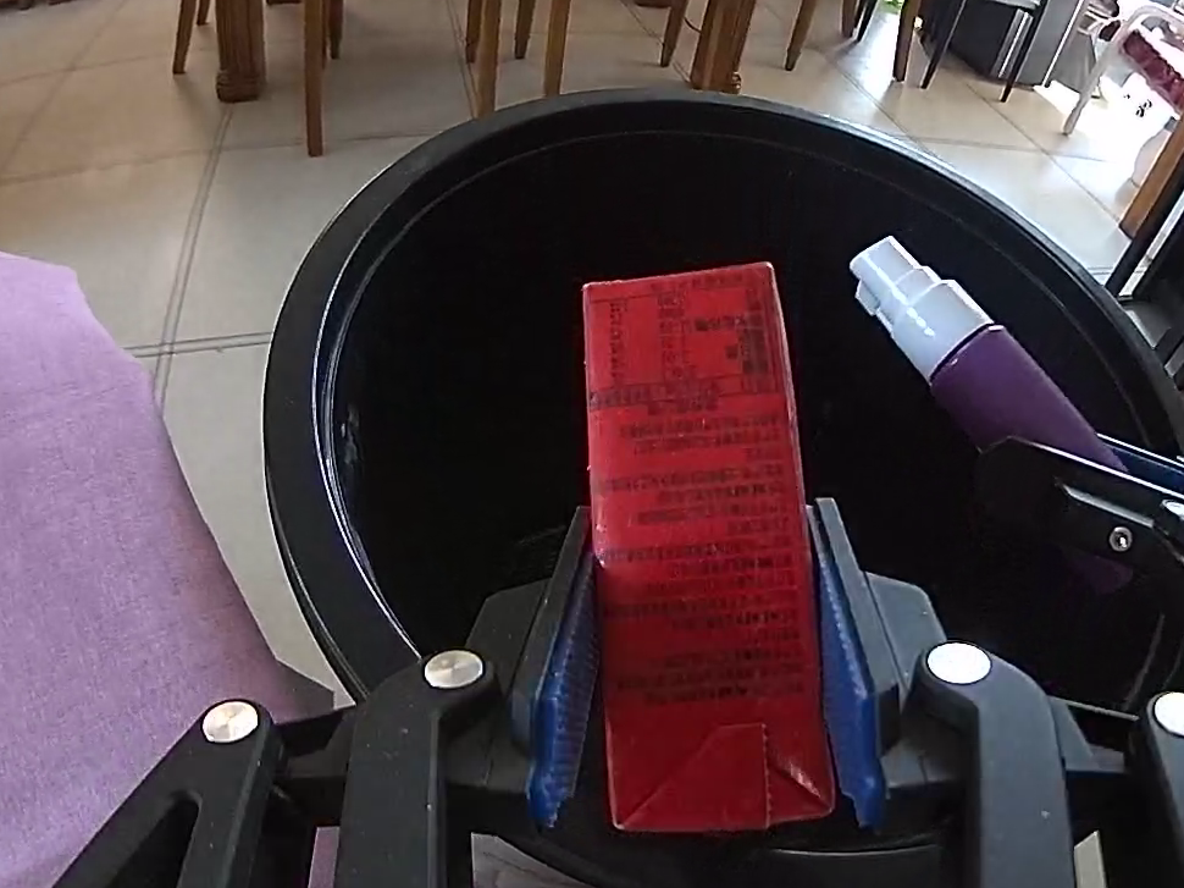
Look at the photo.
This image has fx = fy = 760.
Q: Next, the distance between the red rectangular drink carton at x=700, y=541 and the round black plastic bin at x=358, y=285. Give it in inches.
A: 5.0 inches.
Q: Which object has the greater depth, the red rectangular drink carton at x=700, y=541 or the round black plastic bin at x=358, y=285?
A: The round black plastic bin.
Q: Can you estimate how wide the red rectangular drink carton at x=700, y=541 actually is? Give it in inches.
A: 1.2 inches.
